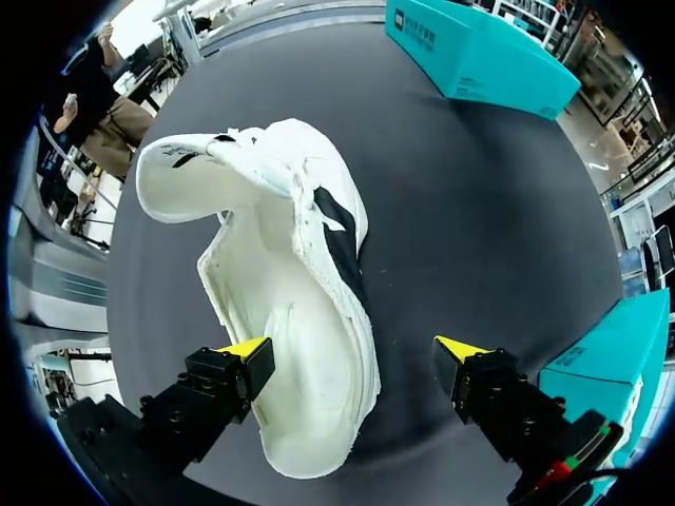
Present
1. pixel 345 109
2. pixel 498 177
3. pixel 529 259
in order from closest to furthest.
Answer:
1. pixel 529 259
2. pixel 498 177
3. pixel 345 109

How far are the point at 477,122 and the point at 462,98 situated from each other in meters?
0.06

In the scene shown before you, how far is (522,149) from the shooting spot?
23.5cm

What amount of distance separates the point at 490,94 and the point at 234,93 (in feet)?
1.50

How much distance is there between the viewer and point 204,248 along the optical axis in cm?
21.4

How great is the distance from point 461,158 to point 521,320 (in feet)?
0.66

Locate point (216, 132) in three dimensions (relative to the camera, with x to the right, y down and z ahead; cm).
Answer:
(-21.9, -20.2, 26.0)

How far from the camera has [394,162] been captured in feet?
0.75

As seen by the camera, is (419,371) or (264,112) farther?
(264,112)

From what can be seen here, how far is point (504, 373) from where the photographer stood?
60mm

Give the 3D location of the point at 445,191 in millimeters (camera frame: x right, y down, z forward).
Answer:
(99, -74, 219)

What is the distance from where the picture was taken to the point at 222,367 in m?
0.07

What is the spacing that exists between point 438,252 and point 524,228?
12.6 centimetres

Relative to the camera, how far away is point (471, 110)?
252mm

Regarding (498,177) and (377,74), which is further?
(377,74)

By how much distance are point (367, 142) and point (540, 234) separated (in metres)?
0.24

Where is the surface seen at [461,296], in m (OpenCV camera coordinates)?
(0.103, 0.036, 0.193)

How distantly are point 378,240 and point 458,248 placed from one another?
0.267 feet

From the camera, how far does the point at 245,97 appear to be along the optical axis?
0.916ft

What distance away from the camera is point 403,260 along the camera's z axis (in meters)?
0.20

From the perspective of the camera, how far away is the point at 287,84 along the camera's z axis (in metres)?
0.28

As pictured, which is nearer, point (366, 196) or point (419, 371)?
point (419, 371)

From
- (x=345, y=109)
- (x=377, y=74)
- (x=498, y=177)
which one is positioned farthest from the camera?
(x=377, y=74)
